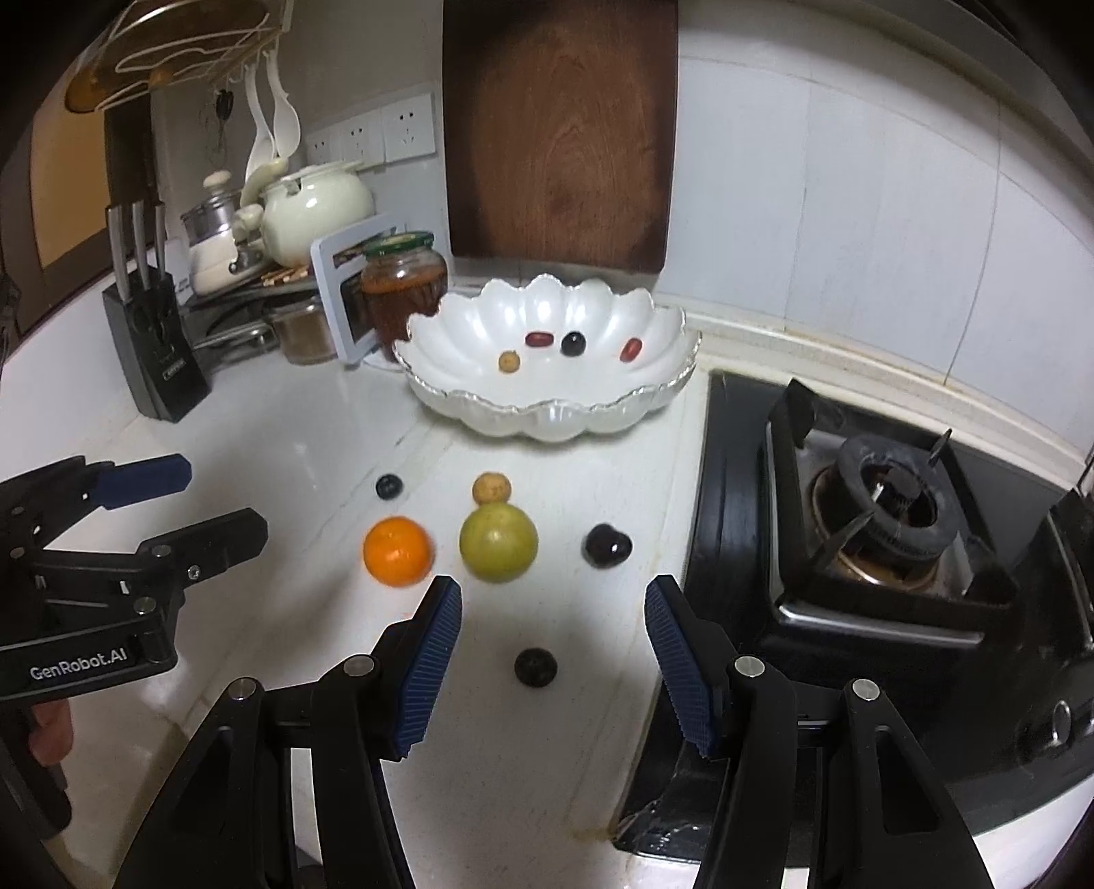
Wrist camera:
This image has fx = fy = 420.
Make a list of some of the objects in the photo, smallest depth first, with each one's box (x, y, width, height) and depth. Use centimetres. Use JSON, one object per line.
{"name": "dark round fruit", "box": [514, 648, 44, 40], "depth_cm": 20.1}
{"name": "green round fruit", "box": [459, 502, 79, 81], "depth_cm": 23.4}
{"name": "orange fruit", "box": [362, 516, 71, 71], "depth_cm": 23.5}
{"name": "dark round fruit", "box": [583, 523, 49, 45], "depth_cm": 25.1}
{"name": "small tan round fruit", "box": [472, 472, 40, 33], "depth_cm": 28.9}
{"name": "dark round fruit", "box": [375, 473, 29, 28], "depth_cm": 30.5}
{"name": "glass jar", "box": [360, 231, 87, 126], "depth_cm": 39.7}
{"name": "small tan round fruit", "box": [498, 350, 22, 23], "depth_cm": 41.3}
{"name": "dark round fruit", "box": [561, 331, 25, 26], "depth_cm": 43.7}
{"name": "white scalloped bowl", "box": [393, 275, 308, 167], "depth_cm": 44.6}

